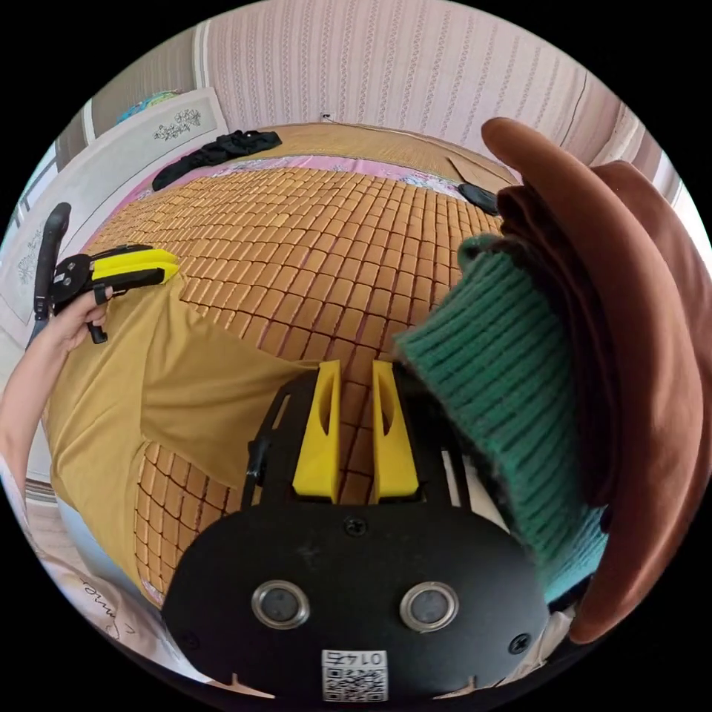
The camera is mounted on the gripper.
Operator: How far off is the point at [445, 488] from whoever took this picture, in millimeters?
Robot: 56 mm.
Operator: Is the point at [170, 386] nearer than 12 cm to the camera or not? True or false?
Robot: False
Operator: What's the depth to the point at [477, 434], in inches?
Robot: Close to 2.6 in.
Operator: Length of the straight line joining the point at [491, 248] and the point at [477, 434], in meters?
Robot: My estimate is 0.112 m.
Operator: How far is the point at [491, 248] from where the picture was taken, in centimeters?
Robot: 10.3 cm or so.
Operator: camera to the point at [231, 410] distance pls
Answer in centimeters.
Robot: Close to 17.4 cm.
